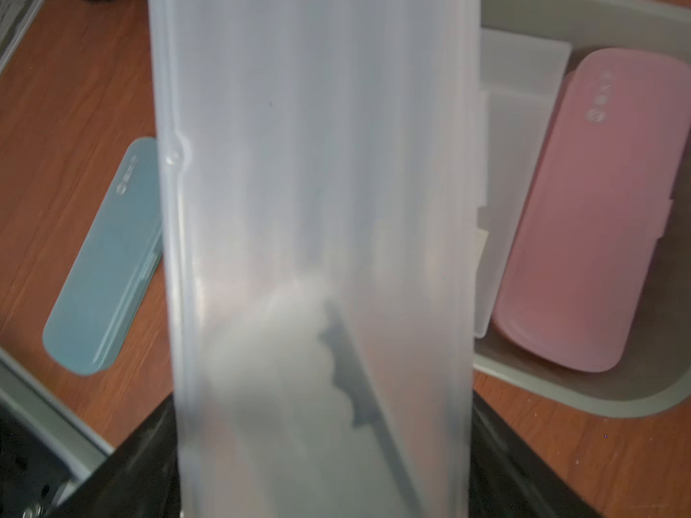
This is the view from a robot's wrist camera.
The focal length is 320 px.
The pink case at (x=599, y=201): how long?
I'd put the pink case at (x=599, y=201) at 21.7 centimetres.

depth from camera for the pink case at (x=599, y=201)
Somewhere near 22.5 centimetres.

